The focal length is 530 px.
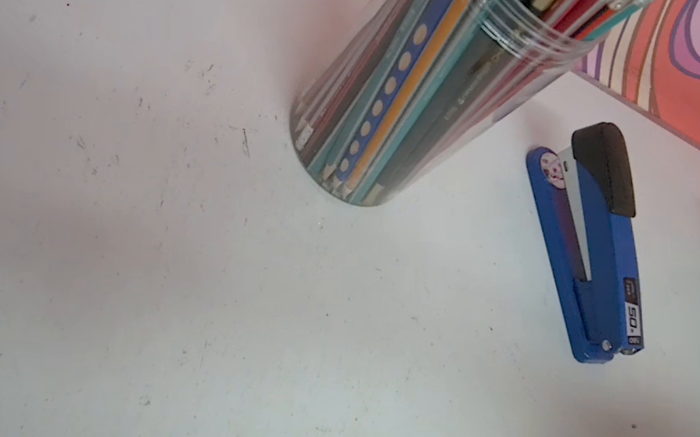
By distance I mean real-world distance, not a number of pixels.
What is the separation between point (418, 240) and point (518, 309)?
0.083 metres

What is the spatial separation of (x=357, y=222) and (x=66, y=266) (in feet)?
0.514

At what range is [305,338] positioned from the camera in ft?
0.866

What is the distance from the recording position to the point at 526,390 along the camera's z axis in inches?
13.03

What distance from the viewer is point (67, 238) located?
0.716ft

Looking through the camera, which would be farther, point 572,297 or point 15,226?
point 572,297

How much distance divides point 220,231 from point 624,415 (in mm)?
293

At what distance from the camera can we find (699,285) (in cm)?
48.3

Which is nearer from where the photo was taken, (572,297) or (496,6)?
(496,6)

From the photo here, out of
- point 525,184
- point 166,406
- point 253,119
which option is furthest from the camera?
point 525,184

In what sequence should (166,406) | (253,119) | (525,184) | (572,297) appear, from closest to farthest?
(166,406) → (253,119) → (572,297) → (525,184)

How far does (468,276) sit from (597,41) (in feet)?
0.539

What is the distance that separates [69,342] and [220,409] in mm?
70

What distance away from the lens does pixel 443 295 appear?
0.323m

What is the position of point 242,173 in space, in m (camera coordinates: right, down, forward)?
(-0.058, -0.023, 0.277)

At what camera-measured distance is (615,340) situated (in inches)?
13.68

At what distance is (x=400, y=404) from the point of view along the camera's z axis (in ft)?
0.919

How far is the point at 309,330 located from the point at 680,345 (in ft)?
1.060

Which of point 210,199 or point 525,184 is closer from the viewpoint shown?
point 210,199

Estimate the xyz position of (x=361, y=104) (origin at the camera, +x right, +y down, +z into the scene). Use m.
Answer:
(0.005, -0.052, 0.257)

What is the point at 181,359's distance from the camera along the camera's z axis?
22.7 centimetres

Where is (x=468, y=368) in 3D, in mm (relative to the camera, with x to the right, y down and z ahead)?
(66, 80, 313)

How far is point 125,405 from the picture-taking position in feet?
0.686
